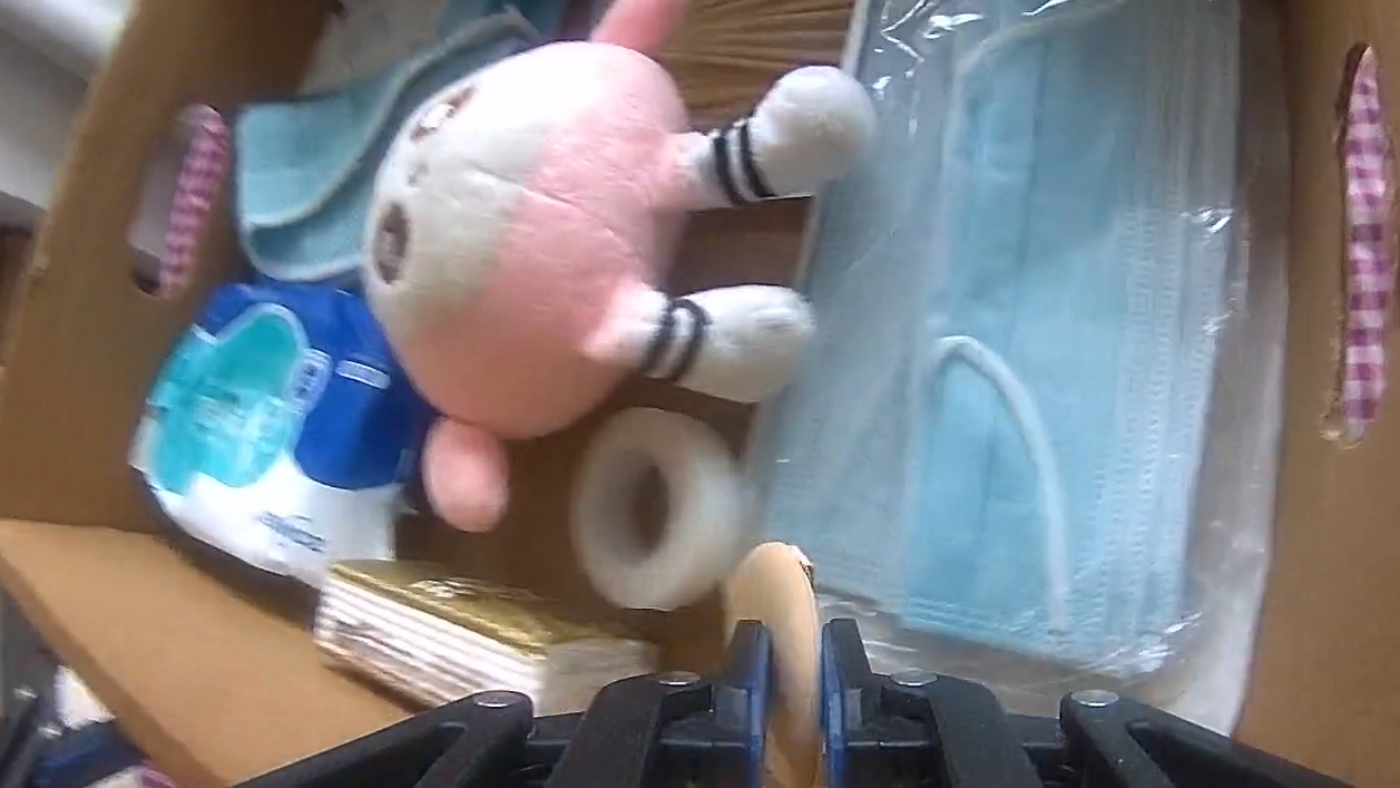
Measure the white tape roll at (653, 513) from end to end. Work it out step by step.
True span ≈ 4.7 cm
Edges: (641, 610), (676, 413)
Span in the image = √((676 - 641)² + (610 - 413)²) = 200 px
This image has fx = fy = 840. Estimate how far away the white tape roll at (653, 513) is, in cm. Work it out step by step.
Depth = focal length × true span / span in the image = 840 × 4.7 / 200 = 19.7 cm
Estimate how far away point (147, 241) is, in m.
0.236
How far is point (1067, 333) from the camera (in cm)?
17.1
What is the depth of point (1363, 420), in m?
0.116
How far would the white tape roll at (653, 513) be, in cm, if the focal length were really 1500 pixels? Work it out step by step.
Depth = focal length × true span / span in the image = 1500 × 4.7 / 200 = 35.2 cm
